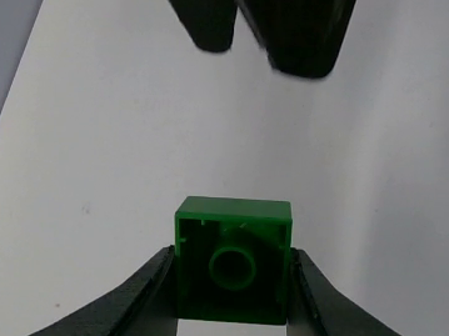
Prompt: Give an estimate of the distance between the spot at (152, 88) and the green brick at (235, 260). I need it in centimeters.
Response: 32.6 centimeters

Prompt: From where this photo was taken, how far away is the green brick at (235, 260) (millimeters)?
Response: 135 millimeters

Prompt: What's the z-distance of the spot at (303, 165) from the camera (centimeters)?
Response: 35.8 centimeters

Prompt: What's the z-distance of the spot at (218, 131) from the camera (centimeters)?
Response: 39.8 centimeters

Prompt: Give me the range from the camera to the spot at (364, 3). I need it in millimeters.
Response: 384 millimeters

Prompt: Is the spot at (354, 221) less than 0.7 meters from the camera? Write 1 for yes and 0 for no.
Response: 1

